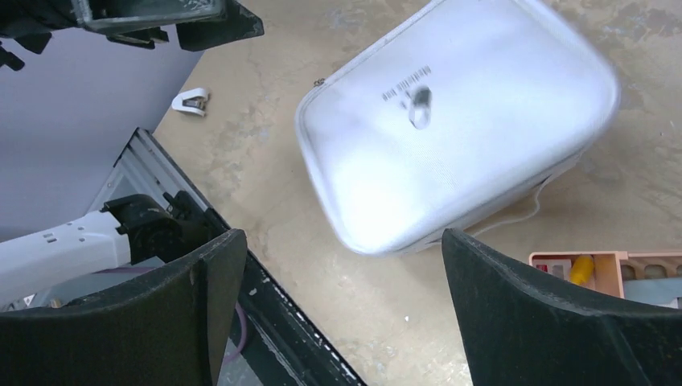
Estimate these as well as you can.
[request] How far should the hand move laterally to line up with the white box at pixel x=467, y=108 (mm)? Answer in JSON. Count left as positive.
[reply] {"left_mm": -104}
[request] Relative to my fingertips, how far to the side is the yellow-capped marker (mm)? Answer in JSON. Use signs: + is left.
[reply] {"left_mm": -231}
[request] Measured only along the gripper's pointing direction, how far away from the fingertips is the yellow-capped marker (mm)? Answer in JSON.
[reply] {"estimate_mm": 77}
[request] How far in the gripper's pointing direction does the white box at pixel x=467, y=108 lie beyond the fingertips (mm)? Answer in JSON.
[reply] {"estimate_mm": 164}
